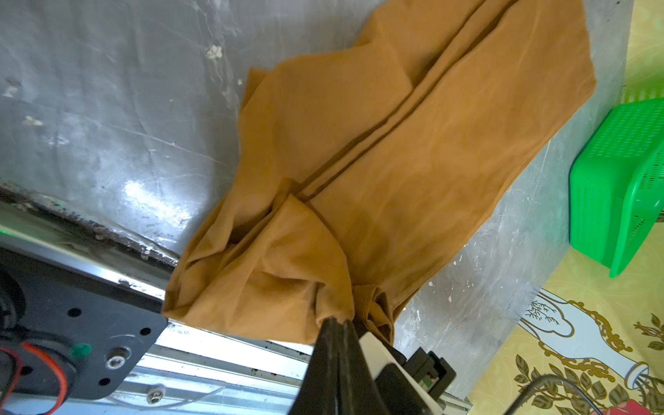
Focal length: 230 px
To reach the brown cloth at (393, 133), the hand has to go right.
The axial distance from the jaws to the brown cloth is 13.5 cm.
